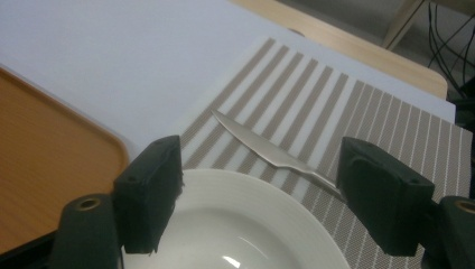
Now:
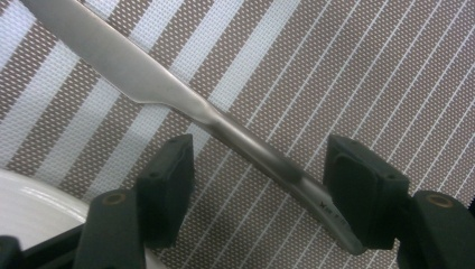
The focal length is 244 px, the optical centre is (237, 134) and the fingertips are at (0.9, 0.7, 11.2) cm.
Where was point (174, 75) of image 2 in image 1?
[290, 154]
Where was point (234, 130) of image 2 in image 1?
[321, 178]
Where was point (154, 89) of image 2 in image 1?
[282, 160]
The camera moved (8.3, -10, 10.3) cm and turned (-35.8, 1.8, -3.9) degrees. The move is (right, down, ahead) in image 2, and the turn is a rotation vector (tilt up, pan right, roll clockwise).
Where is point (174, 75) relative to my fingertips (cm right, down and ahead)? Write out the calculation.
Same point in image 1: (290, 154)
Lens distortion: small
With the camera's turn undone = (290, 154) rotated by (35.8, -1.8, 3.9) degrees = (294, -8)
Parallax in x = 294 - 174 = 120 px
Pixels from centre = 294 - 237 = 57 px
Depth = (focal length * move right - pixels from centre * move ahead) / parallax = (244 * 8.3 - 57 * 10.3) / 120 = (2025.2 - 587.1) / 120 = 1438.1 / 120 = 12.0 cm
Right of the camera = (x - centre x) * depth / focal length = (174 - 237) * 12.0 / 244 = -3.1 cm
Down from the camera = (y - centre y) * depth / focal length = (75 - 134) * 12.0 / 244 = -2.9 cm
From the fingertips = (right, down, depth) - fingertips = (-3.1, -2.9, 12.0) - (0.9, 0.7, 11.2) = (-4.0, -3.6, 0.8) cm
Would closing now pinch that exact spot? no
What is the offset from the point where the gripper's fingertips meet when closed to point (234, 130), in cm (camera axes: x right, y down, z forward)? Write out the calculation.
Same point in image 1: (321, 178)
Lens distortion: small
With the camera's turn undone = (321, 178) rotated by (35.8, -1.8, 3.9) degrees = (321, 24)
Parallax in y = 24 - 130 = -106 px
Pixels from centre = 24 - 134 = -110 px
Depth = (focal length * move down - pixels from centre * move ahead) / parallax = (244 * (-10) - (-110) * 10.3) / (-106) = (-2440 - (-1133)) / (-106) = -1307 / (-106) = 12.3 cm
Right of the camera = (x - centre x) * depth / focal length = (234 - 237) * 12.3 / 244 = -0.2 cm
Down from the camera = (y - centre y) * depth / focal length = (130 - 134) * 12.3 / 244 = -0.2 cm
From the fingertips = (right, down, depth) - fingertips = (-0.2, -0.2, 12.3) - (0.9, 0.7, 11.2) = (-1.1, -0.9, 1.1) cm
Would closing now pinch that exact spot? maybe
